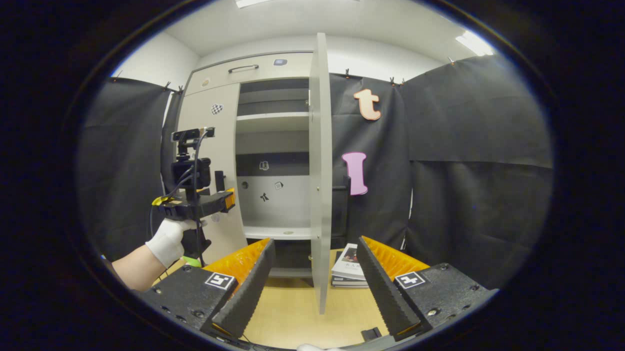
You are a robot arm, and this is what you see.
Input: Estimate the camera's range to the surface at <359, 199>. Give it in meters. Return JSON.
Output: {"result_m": 1.050}
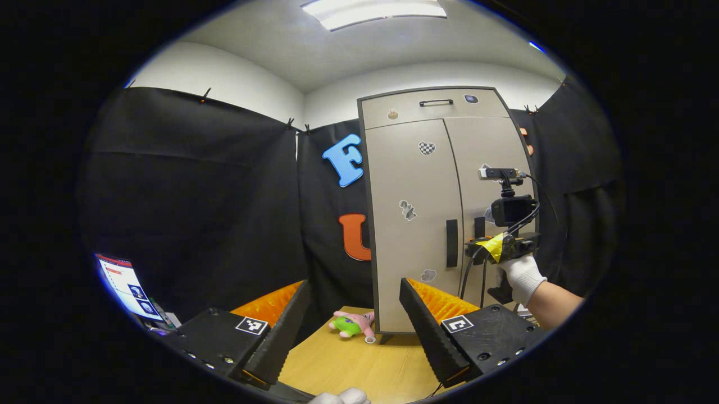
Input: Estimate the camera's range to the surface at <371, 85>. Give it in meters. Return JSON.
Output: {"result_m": 1.410}
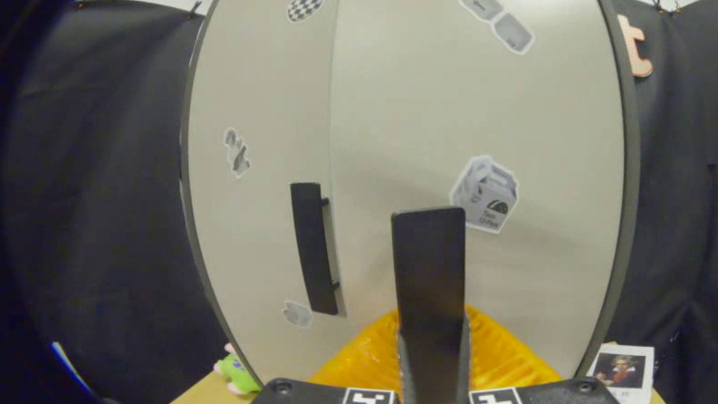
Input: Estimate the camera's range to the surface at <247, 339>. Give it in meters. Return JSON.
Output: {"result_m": 0.390}
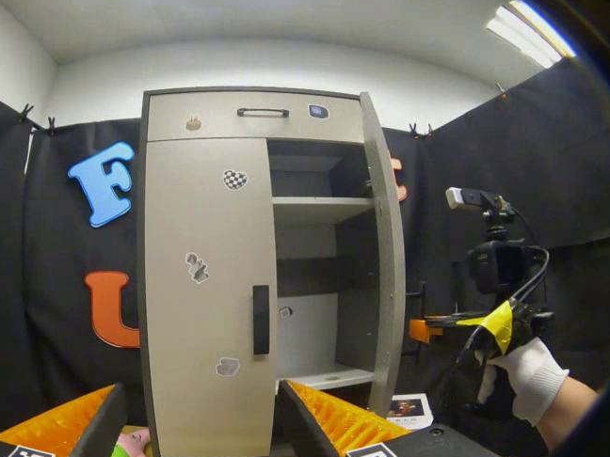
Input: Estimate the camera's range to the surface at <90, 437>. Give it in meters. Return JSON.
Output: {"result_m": 0.064}
